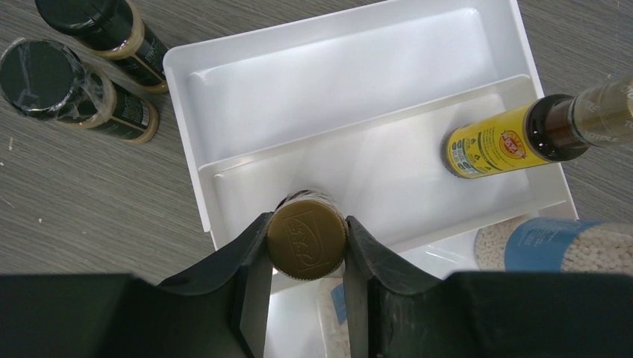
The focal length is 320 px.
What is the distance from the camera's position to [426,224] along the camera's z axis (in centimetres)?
27.0

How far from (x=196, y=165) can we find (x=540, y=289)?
224 millimetres

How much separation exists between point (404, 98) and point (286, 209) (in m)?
0.200

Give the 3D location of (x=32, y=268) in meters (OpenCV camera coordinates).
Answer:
(-0.226, 0.069, 0.257)

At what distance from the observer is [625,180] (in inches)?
11.15

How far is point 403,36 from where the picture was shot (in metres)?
0.277

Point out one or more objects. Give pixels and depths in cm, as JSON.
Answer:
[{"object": "slim amber bottle", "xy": [306, 240], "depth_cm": 11.4}]

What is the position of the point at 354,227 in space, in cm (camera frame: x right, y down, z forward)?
(1.6, 1.7, 12.2)

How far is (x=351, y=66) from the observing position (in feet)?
0.899

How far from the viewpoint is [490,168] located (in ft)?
0.720

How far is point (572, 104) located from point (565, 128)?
0.011 meters

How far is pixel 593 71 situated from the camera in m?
0.287

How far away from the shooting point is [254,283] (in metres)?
0.097

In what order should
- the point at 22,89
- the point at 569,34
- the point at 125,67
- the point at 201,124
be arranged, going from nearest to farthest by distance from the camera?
the point at 22,89
the point at 125,67
the point at 201,124
the point at 569,34

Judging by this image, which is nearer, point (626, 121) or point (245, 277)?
point (245, 277)

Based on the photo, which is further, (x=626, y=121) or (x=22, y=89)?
(x=22, y=89)

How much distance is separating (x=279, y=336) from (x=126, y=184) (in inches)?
6.94

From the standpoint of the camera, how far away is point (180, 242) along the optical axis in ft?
0.865
